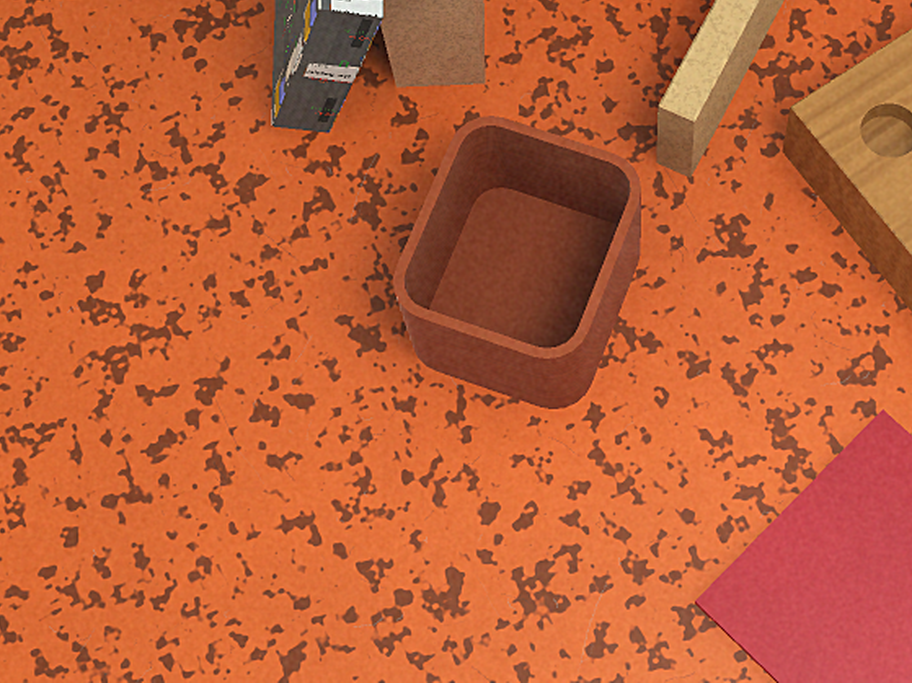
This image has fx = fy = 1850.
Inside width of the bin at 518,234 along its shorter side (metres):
0.05
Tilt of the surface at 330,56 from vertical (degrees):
0
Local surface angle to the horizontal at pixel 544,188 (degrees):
90
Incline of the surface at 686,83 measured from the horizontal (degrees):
0
